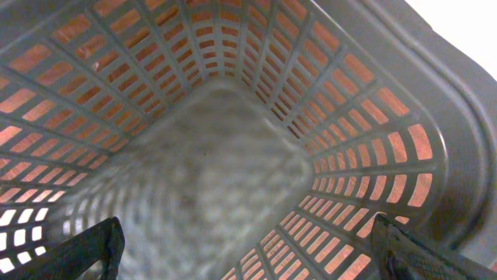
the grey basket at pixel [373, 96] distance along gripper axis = 0.118 m
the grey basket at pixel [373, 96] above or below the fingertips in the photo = above
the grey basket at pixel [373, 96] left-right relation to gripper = right
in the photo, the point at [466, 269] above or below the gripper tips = below
